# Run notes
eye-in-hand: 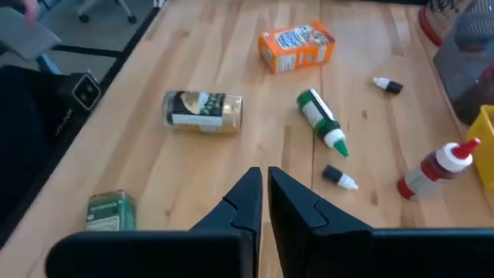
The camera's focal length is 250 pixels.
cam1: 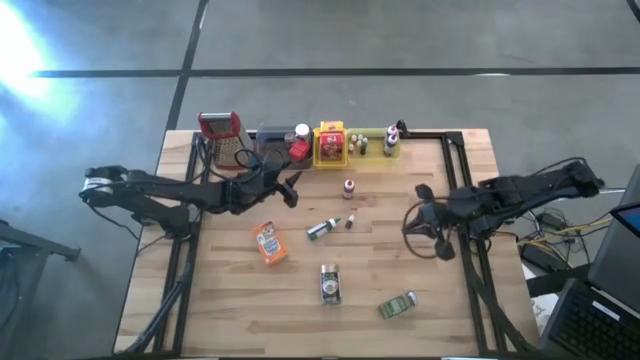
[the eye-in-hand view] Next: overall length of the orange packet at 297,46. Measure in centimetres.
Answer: 13.2
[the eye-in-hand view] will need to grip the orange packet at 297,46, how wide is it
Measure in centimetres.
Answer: 8.2
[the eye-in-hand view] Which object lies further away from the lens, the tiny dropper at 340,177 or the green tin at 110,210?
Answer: tiny dropper
